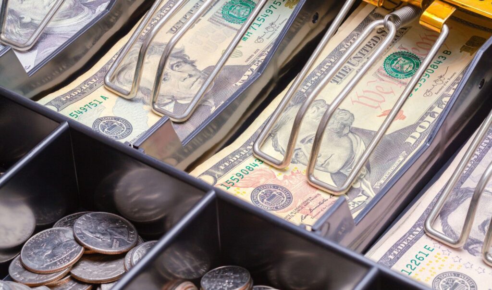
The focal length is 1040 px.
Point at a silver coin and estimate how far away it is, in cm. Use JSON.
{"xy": [105, 233], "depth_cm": 38.7}
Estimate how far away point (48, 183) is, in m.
0.40
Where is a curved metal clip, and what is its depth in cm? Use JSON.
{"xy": [391, 32], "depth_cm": 41.9}
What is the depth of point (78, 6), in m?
0.49
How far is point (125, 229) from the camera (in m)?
0.39
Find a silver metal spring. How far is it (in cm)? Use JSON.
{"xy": [403, 16], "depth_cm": 42.9}
